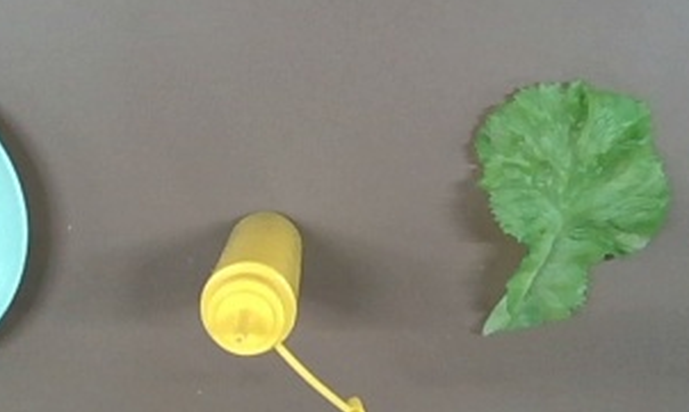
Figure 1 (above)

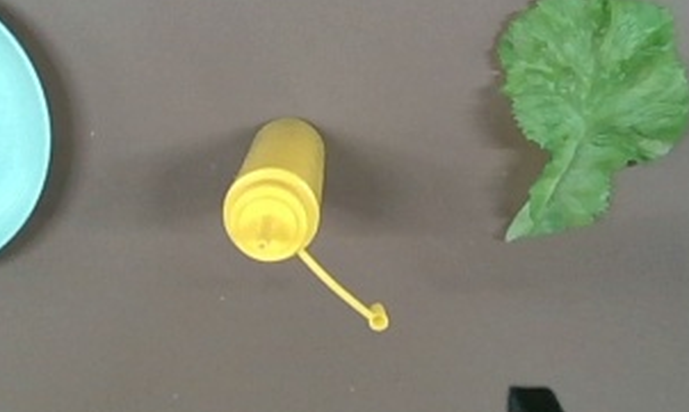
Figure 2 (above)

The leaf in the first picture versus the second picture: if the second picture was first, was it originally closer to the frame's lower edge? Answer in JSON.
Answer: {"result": "no"}
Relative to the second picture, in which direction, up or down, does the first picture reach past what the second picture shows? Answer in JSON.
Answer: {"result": "up"}
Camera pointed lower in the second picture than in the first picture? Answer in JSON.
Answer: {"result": "yes"}
